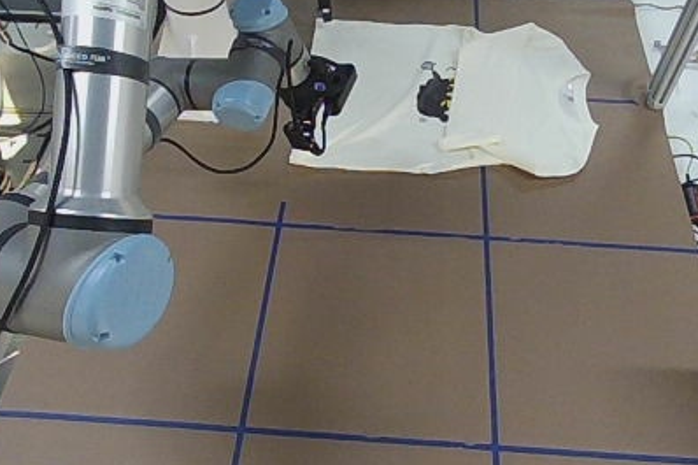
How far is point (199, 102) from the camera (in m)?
0.918
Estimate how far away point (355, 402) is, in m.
1.043
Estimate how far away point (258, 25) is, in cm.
89.5
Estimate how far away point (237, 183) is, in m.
1.307
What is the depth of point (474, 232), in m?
1.241
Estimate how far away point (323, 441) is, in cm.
100.8
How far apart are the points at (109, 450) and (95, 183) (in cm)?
55.6
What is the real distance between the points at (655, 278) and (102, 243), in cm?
96.5
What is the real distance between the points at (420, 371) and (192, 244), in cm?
48.8
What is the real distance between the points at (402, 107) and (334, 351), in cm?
60.1
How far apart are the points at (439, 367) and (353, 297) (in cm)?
19.7
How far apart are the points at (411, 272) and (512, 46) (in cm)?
69.0
